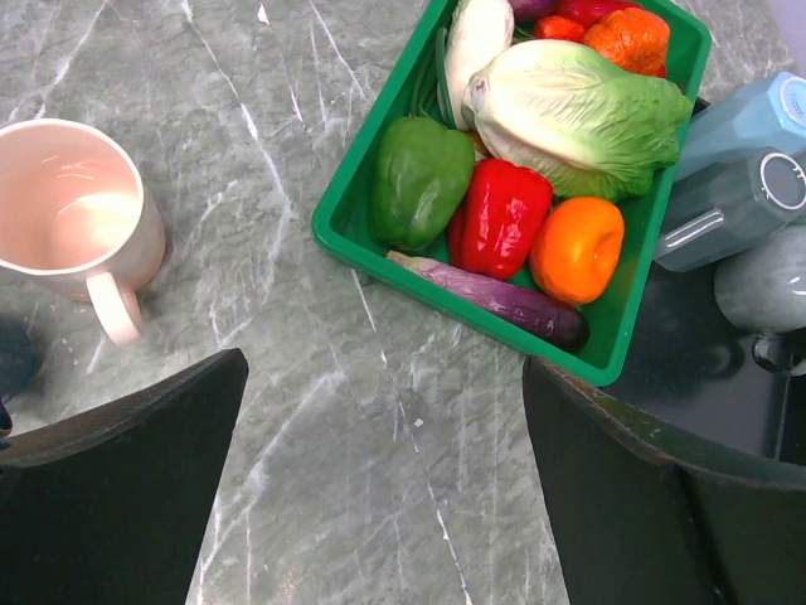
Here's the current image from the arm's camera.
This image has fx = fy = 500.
**Question:** If the mug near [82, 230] rolls and bumps the orange near [574, 255], does the orange near [574, 255] get pushed right or left as the camera sees it?
Options: right | left
**Answer:** right

**Question:** If this image were projected onto a see-through screen, is the mug on the left or right for viewers on the projector's side?
Options: left | right
**Answer:** left

**Question:** Is the gripper's horizontal pixel coordinate smaller or larger than the red pepper near [494, 227]'s, when x is measured from the right edge of the camera image?
Options: larger | smaller
**Answer:** larger

